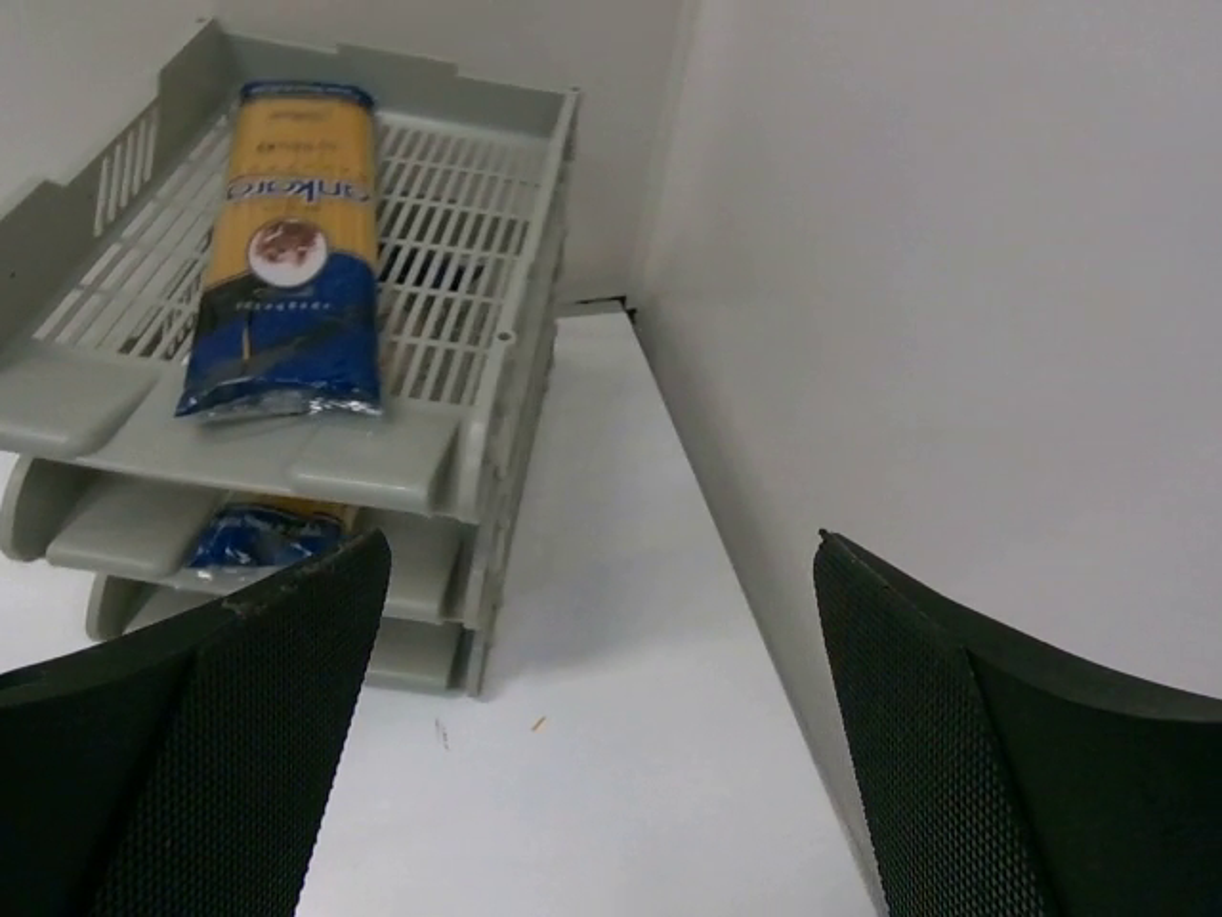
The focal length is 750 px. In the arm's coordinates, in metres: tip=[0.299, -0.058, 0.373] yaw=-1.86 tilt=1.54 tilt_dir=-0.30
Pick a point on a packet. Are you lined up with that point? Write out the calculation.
Packet: pixel (287, 323)
Where the gripper would land if lowered straight down: (538, 873)
Error right in the picture ≈ -0.137 m
Error up in the picture ≈ 0.179 m
Picture right, in the arm's axes = (cos(yaw), sin(yaw)) = (cos(-1.86), sin(-1.86)) = (-0.285, -0.958)
Picture up, in the arm's axes = (-sin(yaw), cos(yaw)) = (0.958, -0.285)
Move = error right × picture right + error up × picture up = -0.137 × (-0.285, -0.958) + 0.179 × (0.958, -0.285) = (0.211, 0.080) m
Goal = tip + move = (0.299, -0.058) + (0.211, 0.080) = (0.510, 0.022) m
Length of the move = √(0.211² + 0.080²) = 0.226 m
Lined up (within 0.02 m)? 0.226 ≥ 0.02, so no
